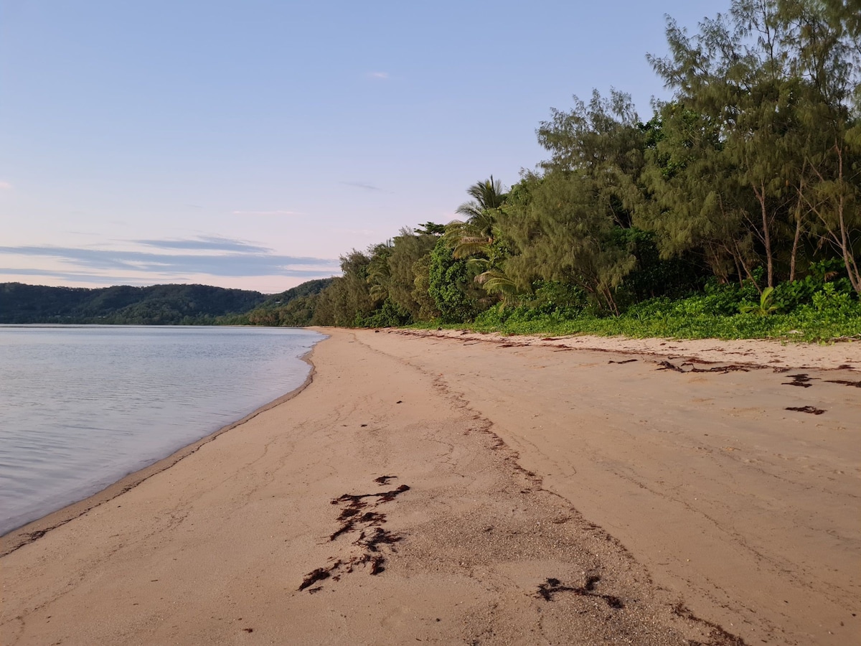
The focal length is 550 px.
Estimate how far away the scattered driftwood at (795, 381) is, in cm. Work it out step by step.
Edge pixels: (784, 382), (811, 385)
Real size ~ 33.9 cm
Size in the image = sqrt((811 - 784)**2 + (385 - 382)**2) = 27 px
Distance from the camera = focal length * real size / size in the image = 550 * 33.9 / 27 = 690.6 cm
